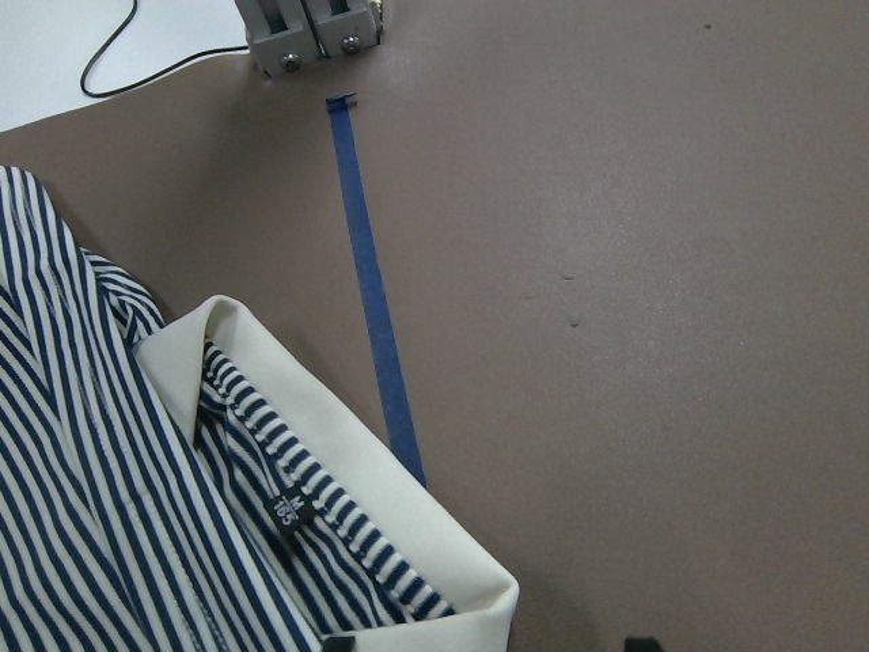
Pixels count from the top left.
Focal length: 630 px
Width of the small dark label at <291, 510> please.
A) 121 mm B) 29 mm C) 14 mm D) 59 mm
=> C)
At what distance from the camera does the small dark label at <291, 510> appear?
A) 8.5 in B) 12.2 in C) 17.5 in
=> A)
